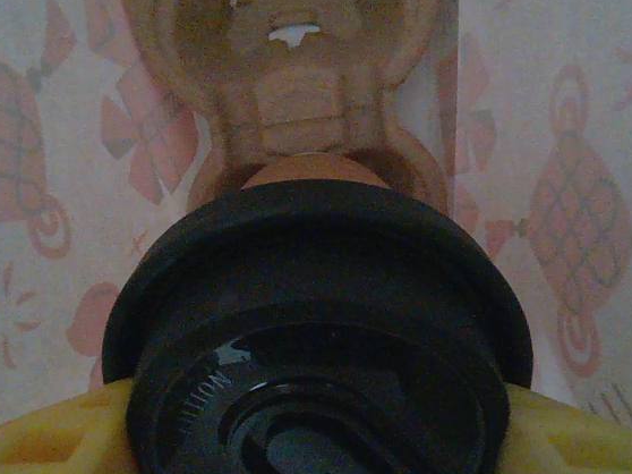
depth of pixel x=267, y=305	6.5 cm.
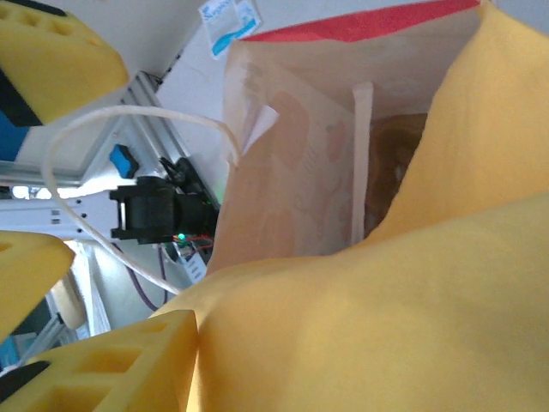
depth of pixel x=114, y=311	66.8 cm.
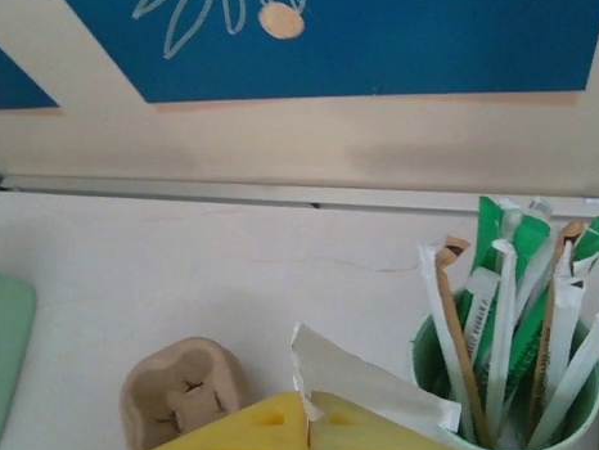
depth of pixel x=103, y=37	46.8 cm.
